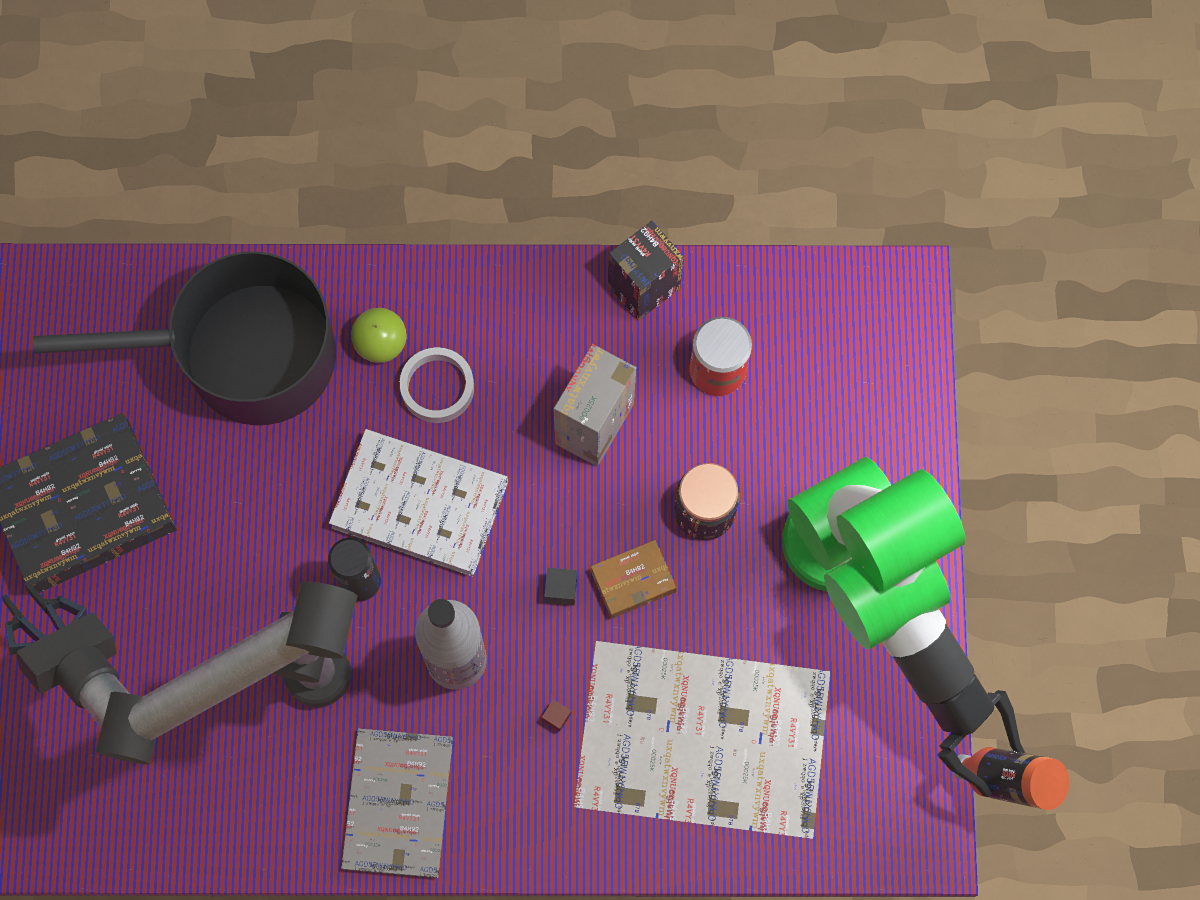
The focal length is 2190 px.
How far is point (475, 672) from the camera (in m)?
2.690
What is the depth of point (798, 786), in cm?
271.3
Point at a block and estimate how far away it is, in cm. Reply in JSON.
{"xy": [556, 715], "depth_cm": 270.9}
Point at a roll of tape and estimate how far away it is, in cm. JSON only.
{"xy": [424, 359], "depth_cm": 284.5}
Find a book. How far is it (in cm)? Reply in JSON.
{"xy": [397, 803], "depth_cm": 269.3}
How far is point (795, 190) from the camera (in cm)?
378.9
